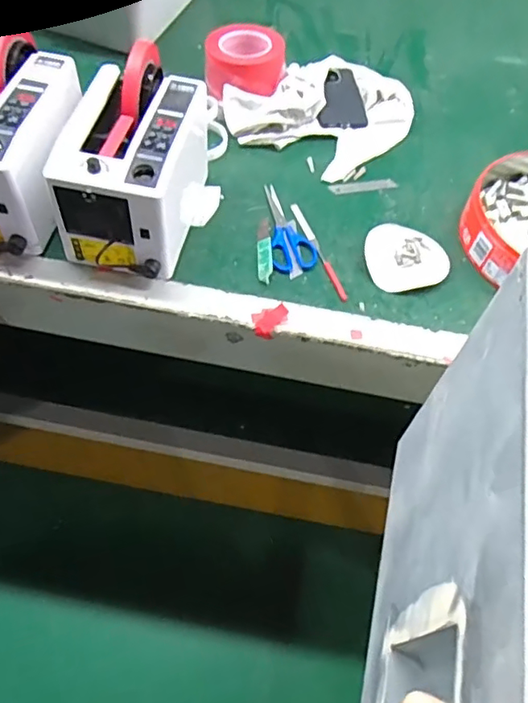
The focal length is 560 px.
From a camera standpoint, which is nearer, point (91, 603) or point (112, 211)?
point (112, 211)

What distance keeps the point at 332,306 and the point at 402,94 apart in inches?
16.41

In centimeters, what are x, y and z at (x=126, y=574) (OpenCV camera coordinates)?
(-29.9, 48.6, 121.3)

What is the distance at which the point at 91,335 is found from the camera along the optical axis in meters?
0.725

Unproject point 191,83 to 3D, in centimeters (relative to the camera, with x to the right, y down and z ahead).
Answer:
(-8.9, -32.7, 67.8)

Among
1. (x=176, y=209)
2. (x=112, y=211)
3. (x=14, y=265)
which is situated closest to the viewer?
(x=112, y=211)

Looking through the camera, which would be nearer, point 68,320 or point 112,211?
point 112,211

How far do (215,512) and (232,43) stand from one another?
0.908m

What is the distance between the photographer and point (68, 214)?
628 mm

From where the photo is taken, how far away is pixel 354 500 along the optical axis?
1177 mm

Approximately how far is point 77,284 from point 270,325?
0.238 meters

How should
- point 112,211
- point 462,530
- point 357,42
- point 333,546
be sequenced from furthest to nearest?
1. point 333,546
2. point 357,42
3. point 112,211
4. point 462,530

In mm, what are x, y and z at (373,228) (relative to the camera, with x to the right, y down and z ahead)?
(147, -165, 745)

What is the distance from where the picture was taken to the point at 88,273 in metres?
0.680

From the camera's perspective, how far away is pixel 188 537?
1217mm

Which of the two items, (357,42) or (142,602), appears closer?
(357,42)

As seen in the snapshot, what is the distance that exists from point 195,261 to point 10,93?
0.925 feet

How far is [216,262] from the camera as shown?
72.2 centimetres

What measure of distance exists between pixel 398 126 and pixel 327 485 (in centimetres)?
72.2

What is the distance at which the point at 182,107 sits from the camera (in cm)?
64.8

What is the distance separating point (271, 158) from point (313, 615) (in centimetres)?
89.0

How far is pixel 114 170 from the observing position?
0.594 m

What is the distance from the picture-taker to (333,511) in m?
1.187
